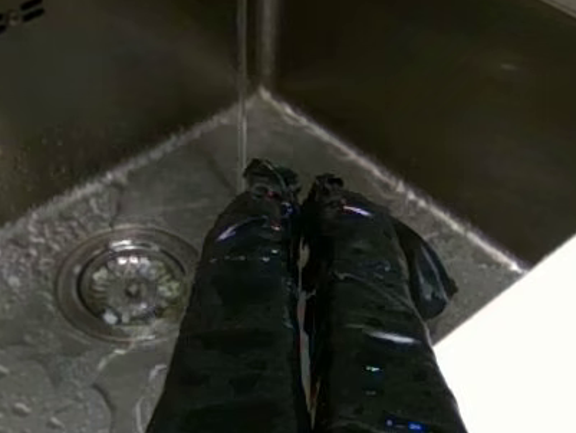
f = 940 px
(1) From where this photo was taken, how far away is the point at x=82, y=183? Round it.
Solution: 0.75 m
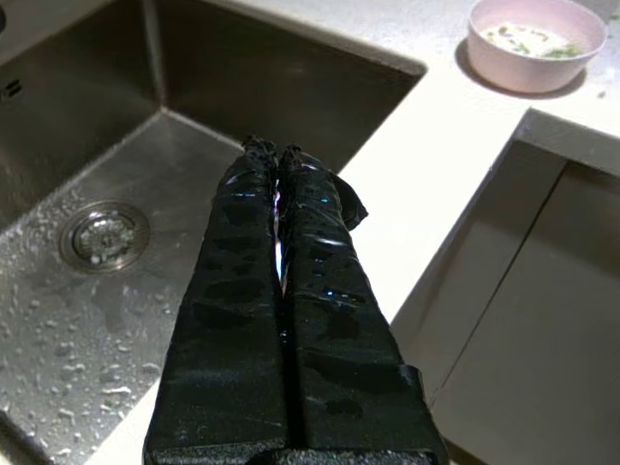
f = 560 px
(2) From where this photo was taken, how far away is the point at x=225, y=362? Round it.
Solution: 0.08 m
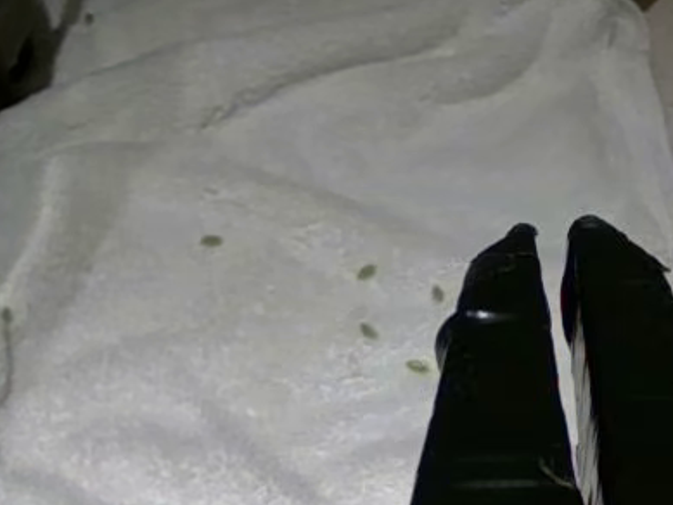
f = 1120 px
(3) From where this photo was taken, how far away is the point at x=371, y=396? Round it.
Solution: 0.37 m
